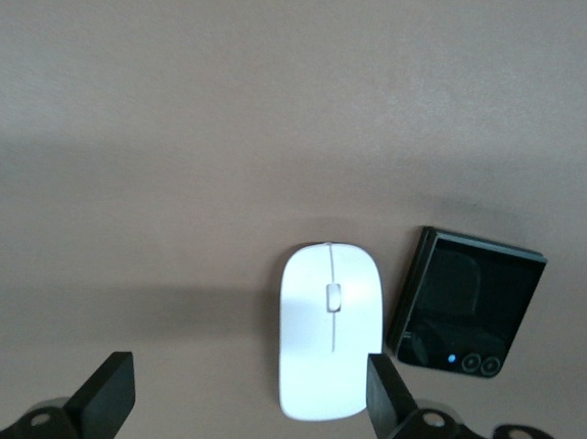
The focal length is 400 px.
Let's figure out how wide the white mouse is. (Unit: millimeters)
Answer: 55mm
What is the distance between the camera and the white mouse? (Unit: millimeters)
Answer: 208mm
